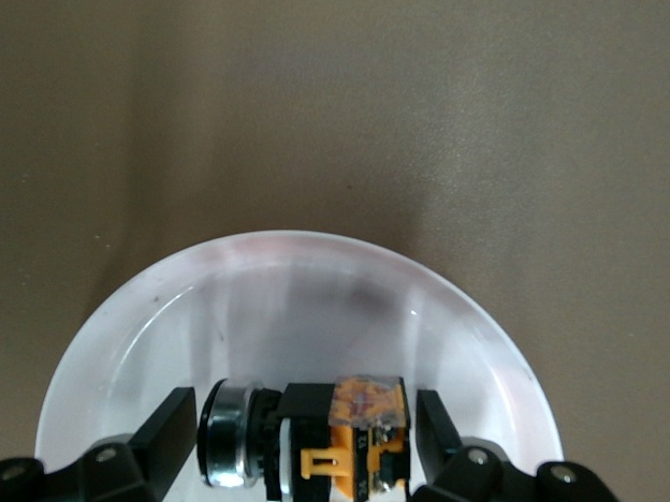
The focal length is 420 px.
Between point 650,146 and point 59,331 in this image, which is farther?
point 59,331

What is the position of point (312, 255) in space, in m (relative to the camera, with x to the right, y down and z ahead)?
(-0.008, 0.002, 0.147)

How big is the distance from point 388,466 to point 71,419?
120mm

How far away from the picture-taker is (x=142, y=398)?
0.526ft

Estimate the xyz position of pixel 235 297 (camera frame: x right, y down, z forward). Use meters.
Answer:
(-0.036, 0.017, 0.153)

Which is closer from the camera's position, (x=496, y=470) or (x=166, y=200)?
(x=496, y=470)

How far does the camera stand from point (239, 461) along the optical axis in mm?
129

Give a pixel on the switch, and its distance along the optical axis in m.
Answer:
(346, 445), 0.123 m

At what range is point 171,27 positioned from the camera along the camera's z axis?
0.15 m

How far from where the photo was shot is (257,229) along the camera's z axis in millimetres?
156

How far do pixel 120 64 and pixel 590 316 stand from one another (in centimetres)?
19.6

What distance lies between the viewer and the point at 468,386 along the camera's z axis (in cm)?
14.9

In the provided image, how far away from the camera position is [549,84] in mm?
143

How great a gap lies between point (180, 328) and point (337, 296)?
6.0cm

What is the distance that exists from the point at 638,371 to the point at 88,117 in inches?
8.88

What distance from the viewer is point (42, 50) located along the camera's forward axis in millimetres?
154

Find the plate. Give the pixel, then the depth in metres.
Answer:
(315, 295), 0.151 metres

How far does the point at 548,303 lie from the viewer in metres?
0.15

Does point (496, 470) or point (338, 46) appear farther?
point (338, 46)
